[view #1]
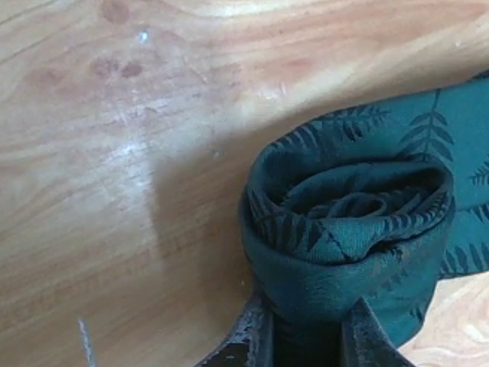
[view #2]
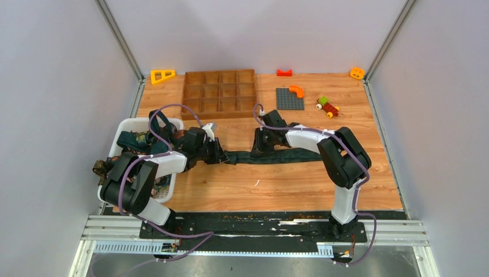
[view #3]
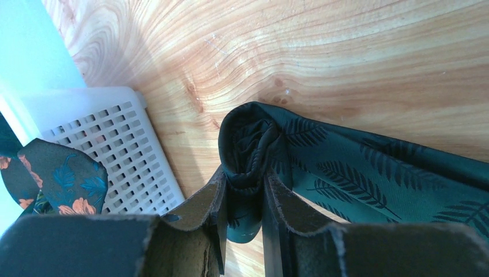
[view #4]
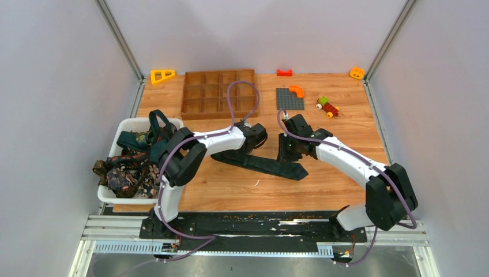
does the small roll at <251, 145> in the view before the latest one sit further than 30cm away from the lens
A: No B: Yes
A

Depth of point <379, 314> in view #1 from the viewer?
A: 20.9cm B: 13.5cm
B

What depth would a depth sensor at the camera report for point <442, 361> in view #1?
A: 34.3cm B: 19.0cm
B

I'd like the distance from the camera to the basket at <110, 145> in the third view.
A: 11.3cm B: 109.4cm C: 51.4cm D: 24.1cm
D

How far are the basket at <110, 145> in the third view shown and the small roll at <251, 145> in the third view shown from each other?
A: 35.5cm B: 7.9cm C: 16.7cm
C

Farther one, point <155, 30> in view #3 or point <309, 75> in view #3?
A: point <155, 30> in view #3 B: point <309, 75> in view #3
A

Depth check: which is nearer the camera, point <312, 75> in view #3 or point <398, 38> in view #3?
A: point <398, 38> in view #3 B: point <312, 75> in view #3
A

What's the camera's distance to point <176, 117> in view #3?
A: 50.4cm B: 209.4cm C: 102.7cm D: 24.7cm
D

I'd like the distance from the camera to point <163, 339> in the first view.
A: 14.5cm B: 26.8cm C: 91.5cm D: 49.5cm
A

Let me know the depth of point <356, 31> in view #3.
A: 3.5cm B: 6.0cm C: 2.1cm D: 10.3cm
D

